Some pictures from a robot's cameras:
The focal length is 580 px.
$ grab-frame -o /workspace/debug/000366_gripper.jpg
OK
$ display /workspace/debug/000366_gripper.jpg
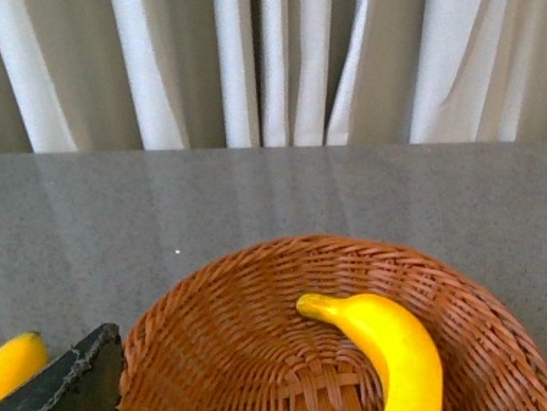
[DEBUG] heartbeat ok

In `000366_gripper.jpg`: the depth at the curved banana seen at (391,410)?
Roughly 29.5 cm.

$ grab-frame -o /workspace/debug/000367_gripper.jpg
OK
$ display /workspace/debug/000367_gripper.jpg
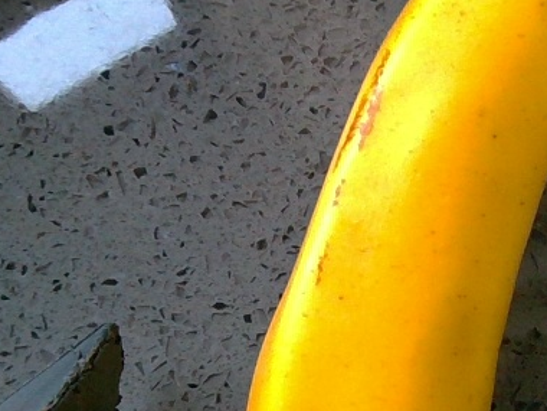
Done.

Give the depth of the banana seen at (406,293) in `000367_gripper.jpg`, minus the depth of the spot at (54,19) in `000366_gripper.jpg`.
-55.2 cm.

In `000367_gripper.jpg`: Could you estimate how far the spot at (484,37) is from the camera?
Roughly 8.1 cm.

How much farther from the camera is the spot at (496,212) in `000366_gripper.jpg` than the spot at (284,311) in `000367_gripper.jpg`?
46.0 cm.

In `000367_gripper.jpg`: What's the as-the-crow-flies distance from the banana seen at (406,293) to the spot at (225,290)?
Roughly 4.7 cm.

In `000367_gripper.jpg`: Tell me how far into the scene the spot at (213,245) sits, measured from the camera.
Roughly 11.4 cm.

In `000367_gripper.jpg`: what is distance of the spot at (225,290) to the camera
Roughly 11.2 cm.

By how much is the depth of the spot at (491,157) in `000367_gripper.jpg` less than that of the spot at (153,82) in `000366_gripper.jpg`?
55.9 cm.

